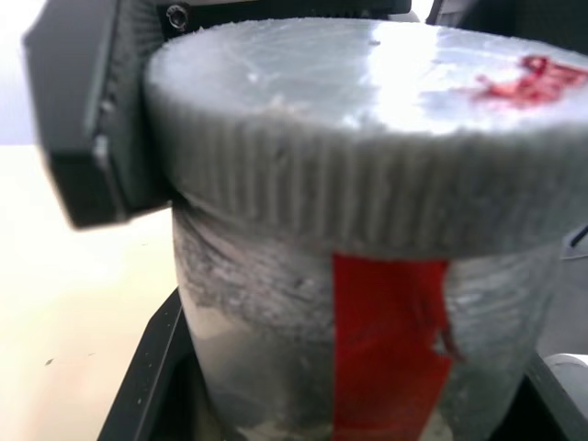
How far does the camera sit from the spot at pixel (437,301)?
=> It's 5 centimeters away.
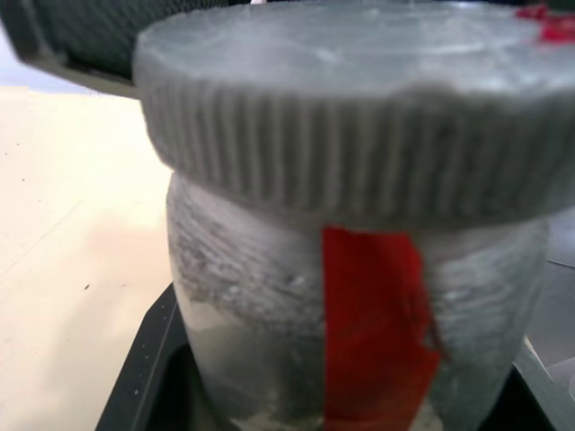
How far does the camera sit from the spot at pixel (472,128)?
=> It's 6 centimeters away.
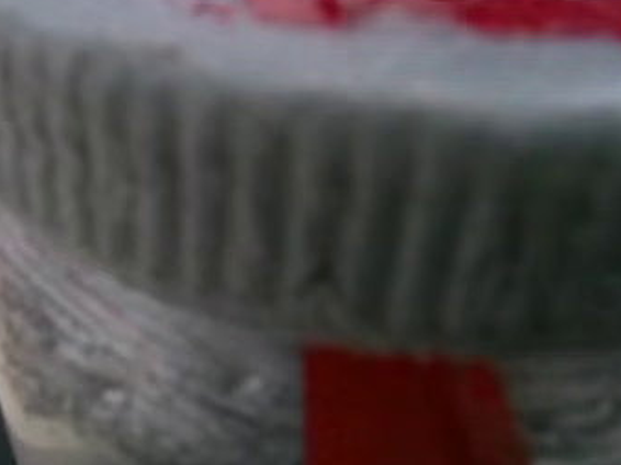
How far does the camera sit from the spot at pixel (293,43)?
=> It's 4 centimeters away.
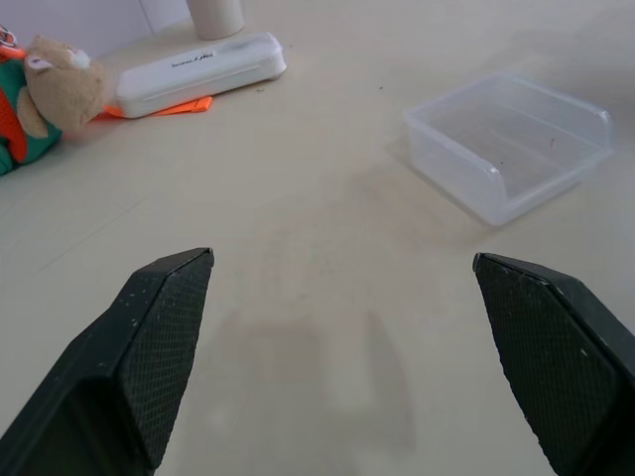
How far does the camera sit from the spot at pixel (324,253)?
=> It's 26 centimeters away.
